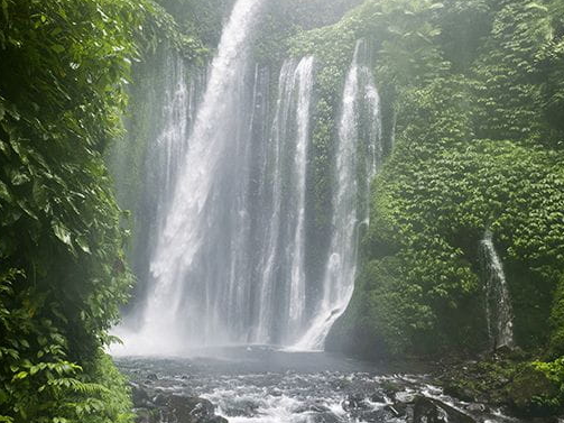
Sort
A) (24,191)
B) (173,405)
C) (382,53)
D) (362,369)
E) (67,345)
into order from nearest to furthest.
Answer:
(24,191) → (67,345) → (173,405) → (362,369) → (382,53)

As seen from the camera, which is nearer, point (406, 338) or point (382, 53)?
point (406, 338)

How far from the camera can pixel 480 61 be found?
572 inches

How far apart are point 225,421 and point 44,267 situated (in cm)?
452

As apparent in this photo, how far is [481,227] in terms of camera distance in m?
11.3

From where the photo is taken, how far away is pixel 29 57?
254 cm

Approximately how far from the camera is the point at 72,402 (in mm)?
2739

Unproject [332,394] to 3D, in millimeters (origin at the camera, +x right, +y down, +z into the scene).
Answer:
(974, 3542, 8512)

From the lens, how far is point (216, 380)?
945 cm

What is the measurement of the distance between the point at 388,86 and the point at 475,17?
355cm

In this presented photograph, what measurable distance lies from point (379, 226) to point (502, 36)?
7.34 m

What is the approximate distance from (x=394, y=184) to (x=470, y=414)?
778 centimetres

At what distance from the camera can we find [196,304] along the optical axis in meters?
18.0

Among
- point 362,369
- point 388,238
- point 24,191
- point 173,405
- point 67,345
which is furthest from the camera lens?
point 388,238

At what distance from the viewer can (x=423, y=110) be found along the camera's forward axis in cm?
1478

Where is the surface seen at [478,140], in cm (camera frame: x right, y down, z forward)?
(579, -208, 1313)

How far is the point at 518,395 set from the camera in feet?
25.1

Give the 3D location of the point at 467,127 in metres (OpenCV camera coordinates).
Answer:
(5.63, -2.56, 13.53)

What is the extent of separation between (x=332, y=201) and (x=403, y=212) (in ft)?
13.5

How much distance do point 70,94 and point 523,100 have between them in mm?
13114

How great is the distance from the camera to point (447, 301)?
11.4 m

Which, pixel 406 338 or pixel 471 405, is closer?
pixel 471 405

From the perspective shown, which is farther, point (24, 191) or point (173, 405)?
point (173, 405)
